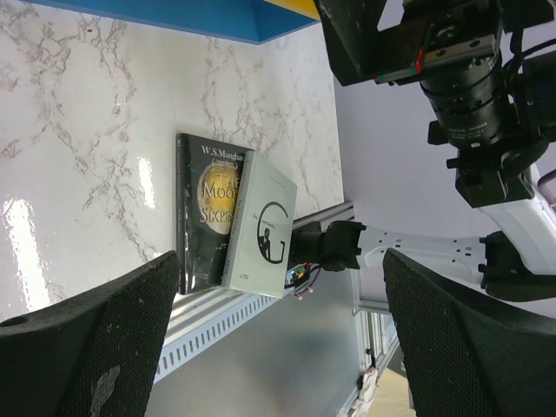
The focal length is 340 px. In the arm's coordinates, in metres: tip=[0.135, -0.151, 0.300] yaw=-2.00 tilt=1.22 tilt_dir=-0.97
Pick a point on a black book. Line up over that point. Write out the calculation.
Black book: pixel (209, 167)
Going straight down, the gripper lands at: (28, 241)
Offset right in the image ≈ 0.212 m
Offset up in the image ≈ 0.101 m
Image right, in the arm's axes = (cos(yaw), sin(yaw)) = (cos(-2.00), sin(-2.00)) = (-0.416, -0.909)
Image up, in the arm's axes = (-sin(yaw), cos(yaw)) = (0.909, -0.416)
Move = offset right * image right + offset up * image up = 0.212 * (-0.416, -0.909) + 0.101 * (0.909, -0.416) = (0.004, -0.235) m
Goal = tip + move = (0.135, -0.151) + (0.004, -0.235) = (0.139, -0.386) m
Length of the move = sqrt(0.004^2 + (-0.235)^2) = 0.235 m
Lined up before the move (within 0.02 m)? 0.235 >= 0.02, so no
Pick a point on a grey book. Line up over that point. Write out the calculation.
Grey book: pixel (255, 267)
Going straight down, the gripper lands at: (28, 241)
Offset right in the image ≈ 0.293 m
Offset up in the image ≈ -0.047 m
Image right, in the arm's axes = (cos(yaw), sin(yaw)) = (cos(-2.00), sin(-2.00)) = (-0.416, -0.909)
Image up, in the arm's axes = (-sin(yaw), cos(yaw)) = (0.909, -0.416)
Move = offset right * image right + offset up * image up = 0.293 * (-0.416, -0.909) + (-0.047) * (0.909, -0.416) = (-0.165, -0.247) m
Goal = tip + move = (0.135, -0.151) + (-0.165, -0.247) = (-0.030, -0.398) m
Length of the move = sqrt((-0.165)^2 + (-0.247)^2) = 0.297 m
Lined up before the move (within 0.02 m)? 0.297 >= 0.02, so no
